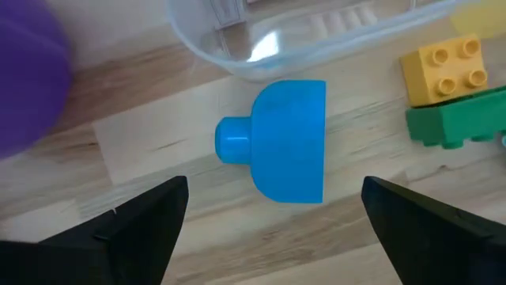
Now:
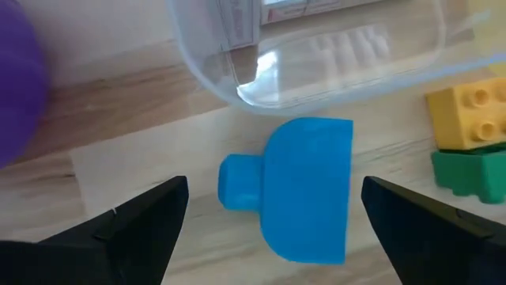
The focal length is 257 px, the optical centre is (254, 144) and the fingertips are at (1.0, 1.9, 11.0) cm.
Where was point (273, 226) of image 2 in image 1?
[261, 173]
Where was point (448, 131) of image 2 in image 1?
[417, 89]
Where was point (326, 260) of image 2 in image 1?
[305, 200]
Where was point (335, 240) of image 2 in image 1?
[312, 183]
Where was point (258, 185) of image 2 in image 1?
[248, 141]
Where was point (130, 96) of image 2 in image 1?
[138, 74]
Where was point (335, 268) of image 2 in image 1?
[320, 215]
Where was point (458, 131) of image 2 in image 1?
[425, 87]
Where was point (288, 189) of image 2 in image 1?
[272, 142]
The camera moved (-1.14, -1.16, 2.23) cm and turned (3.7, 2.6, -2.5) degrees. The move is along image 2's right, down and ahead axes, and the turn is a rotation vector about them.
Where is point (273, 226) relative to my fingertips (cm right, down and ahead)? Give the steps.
Match in image 1: (261, 173)
Lens distortion: small
Corrected for the turn = (261, 173) rotated by (-3.7, -2.6, 2.5) degrees = (248, 190)
Parallax in y = 190 − 226 = -36 px
Pixels from centre = 190 − 144 = 46 px
Depth = (focal length × move down − pixels from centre × move ahead) ÷ parallax = (257 × (-1.16) − 46 × 2.23) ÷ (-36) = (-298.12 − 102.58) ÷ (-36) = -400.7 ÷ (-36) = 11.1 cm
Right of the camera = (x − centre x) × depth ÷ focal length = (273 − 254) × 11.1 ÷ 257 = 0.8 cm
Down from the camera = (y − centre y) × depth ÷ focal length = (226 − 144) × 11.1 ÷ 257 = 3.5 cm
Offset = (right, down, depth) − fingertips = (0.8, 3.5, 11.1) − (1.0, 1.9, 11.0) = (-0.2, 1.6, 0.1) cm
Between the fingers? maybe
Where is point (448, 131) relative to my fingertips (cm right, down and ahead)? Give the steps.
Match in image 1: (417, 89)
Lens distortion: small
Corrected for the turn = (417, 89) rotated by (-3.7, -2.6, 2.5) degrees = (401, 114)
Parallax in x = 401 − 448 = -47 px
Pixels from centre = 401 − 254 = 147 px
Depth = (focal length × move right − pixels from centre × move ahead) ÷ parallax = (257 × (-1.14) − 147 × 2.23) ÷ (-47) = (-292.98 − 327.81) ÷ (-47) = -620.79 ÷ (-47) = 13.2 cm
Right of the camera = (x − centre x) × depth ÷ focal length = (448 − 254) × 13.2 ÷ 257 = 10.0 cm
Down from the camera = (y − centre y) × depth ÷ focal length = (131 − 144) × 13.2 ÷ 257 = -0.7 cm
Offset = (right, down, depth) − fingertips = (10.0, -0.7, 13.2) − (1.0, 1.9, 11.0) = (9.0, -2.6, 2.2) cm
Between the fingers? no
